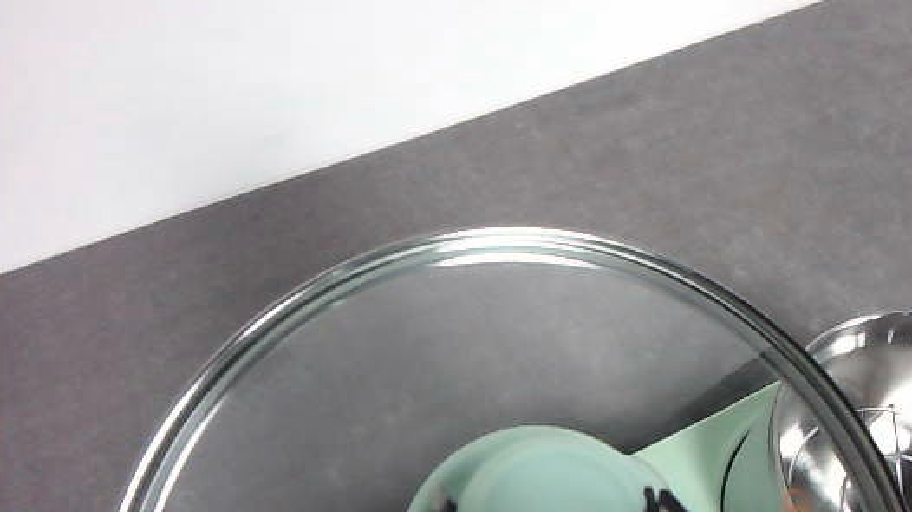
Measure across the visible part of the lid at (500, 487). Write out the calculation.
Physical span: about 15.4 cm
Opposite edges: (129, 487), (892, 487)
Span in pixels = 892 - 129 = 763 px
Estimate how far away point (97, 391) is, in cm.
46.9
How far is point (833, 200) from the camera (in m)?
0.60
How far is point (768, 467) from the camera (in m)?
0.35
